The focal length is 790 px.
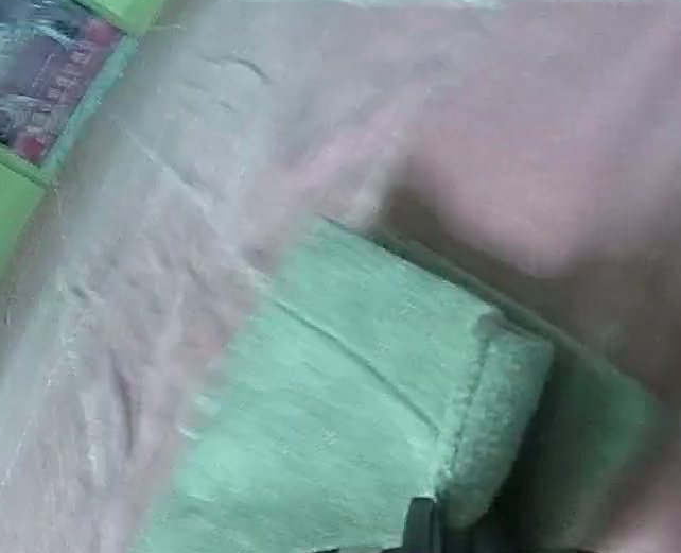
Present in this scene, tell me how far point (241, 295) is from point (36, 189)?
1.641 metres

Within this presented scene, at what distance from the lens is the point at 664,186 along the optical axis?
0.202 meters

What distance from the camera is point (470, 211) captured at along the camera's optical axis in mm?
272

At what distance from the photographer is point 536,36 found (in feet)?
0.974

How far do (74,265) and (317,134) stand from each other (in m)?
0.484

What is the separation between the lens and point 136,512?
1.280 ft

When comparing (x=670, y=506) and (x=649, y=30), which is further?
(x=649, y=30)

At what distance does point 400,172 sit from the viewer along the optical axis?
1.075 feet

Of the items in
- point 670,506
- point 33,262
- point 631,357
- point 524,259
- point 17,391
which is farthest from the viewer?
point 33,262

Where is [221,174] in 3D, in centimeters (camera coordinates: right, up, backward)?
(-8.2, 6.9, -53.0)

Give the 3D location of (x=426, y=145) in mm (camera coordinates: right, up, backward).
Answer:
(35, 54, -322)

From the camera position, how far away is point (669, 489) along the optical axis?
0.156 metres

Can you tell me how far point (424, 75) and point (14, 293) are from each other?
0.979m

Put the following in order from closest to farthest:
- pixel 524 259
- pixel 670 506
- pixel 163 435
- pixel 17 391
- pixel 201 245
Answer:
1. pixel 670 506
2. pixel 524 259
3. pixel 163 435
4. pixel 201 245
5. pixel 17 391

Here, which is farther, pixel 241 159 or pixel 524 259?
pixel 241 159

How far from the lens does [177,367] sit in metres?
0.431

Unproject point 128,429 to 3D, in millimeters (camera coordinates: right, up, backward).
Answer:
(-127, -88, -453)

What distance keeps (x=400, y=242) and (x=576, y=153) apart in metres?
0.083

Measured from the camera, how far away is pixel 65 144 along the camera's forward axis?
1.868 meters

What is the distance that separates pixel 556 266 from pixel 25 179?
72.77 inches

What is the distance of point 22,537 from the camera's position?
548mm

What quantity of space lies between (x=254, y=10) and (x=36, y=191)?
4.313 ft

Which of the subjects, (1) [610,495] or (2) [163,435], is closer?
(1) [610,495]
